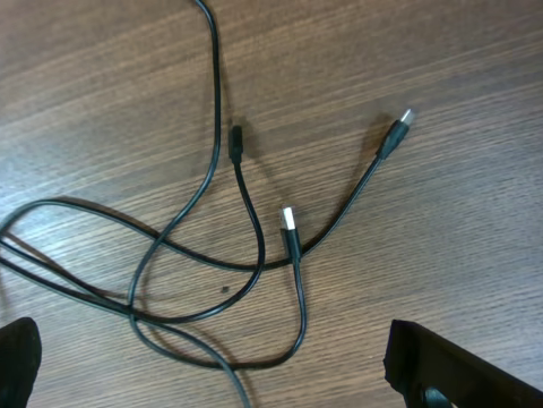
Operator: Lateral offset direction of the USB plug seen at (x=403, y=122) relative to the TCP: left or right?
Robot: Right
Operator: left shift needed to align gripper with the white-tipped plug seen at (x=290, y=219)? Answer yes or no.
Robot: No
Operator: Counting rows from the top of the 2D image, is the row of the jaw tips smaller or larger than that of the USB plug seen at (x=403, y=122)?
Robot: Larger
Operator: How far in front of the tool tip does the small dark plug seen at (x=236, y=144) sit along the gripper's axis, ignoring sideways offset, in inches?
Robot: Around 4.9 inches
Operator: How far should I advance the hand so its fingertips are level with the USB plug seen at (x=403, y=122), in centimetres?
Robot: Around 12.2 centimetres
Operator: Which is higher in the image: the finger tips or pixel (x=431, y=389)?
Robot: The finger tips
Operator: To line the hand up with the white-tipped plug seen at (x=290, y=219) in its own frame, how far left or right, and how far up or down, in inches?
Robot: 1.5 inches to the right, 0.8 inches down
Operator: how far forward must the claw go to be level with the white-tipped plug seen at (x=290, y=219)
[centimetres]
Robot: Around 11.0 centimetres
